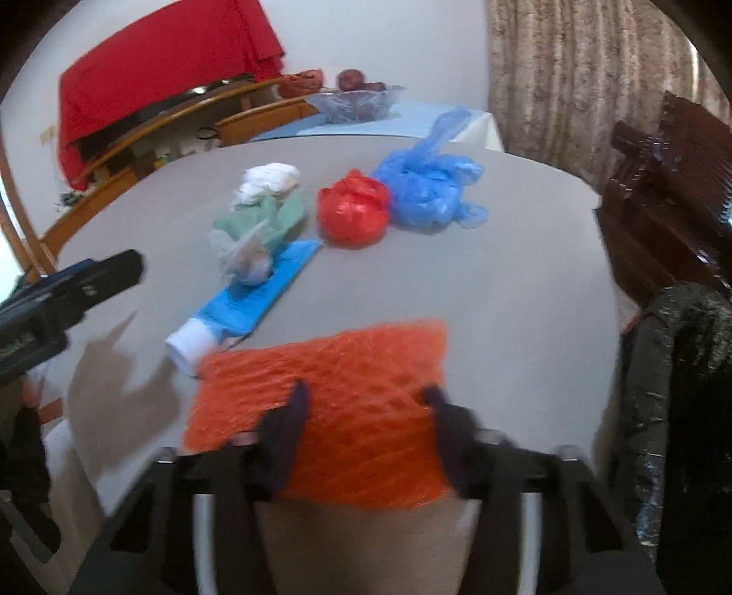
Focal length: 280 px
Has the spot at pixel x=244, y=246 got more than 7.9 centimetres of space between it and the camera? yes
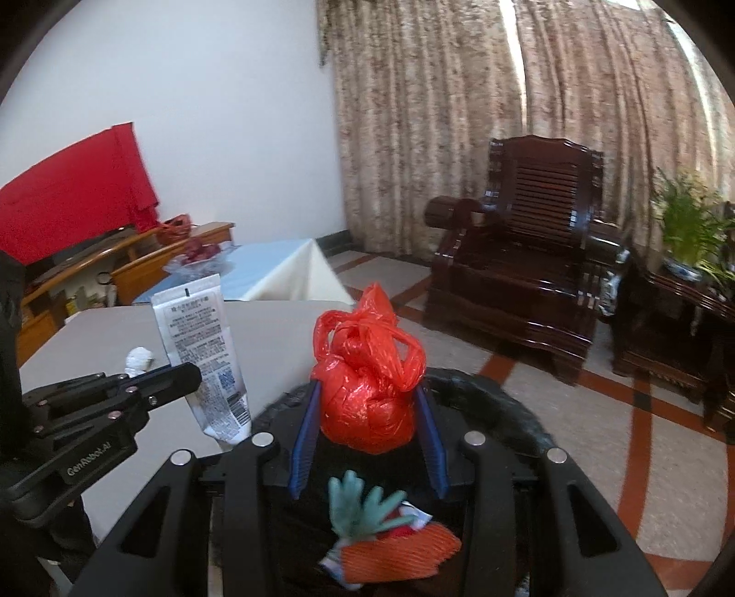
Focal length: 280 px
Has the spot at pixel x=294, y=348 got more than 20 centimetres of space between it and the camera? yes
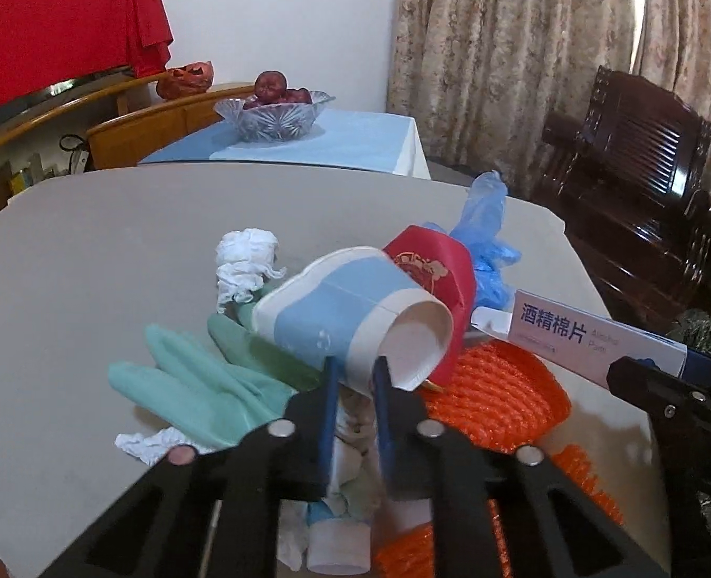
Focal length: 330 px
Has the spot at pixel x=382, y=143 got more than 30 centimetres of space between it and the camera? yes
